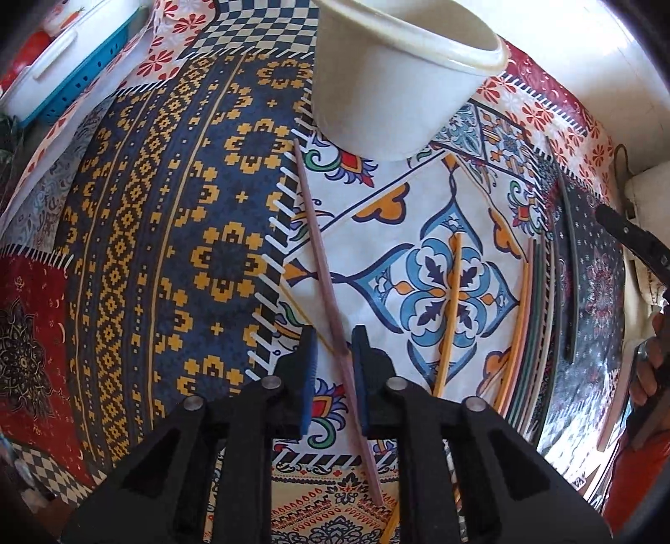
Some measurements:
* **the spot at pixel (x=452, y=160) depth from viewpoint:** 0.16 m
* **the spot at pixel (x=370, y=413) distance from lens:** 0.07 m
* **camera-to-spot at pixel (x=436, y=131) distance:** 0.13 m
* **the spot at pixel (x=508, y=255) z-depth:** 0.15 m
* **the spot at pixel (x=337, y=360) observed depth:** 0.13 m
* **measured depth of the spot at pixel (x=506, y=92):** 0.18 m
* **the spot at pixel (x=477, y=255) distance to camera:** 0.15 m
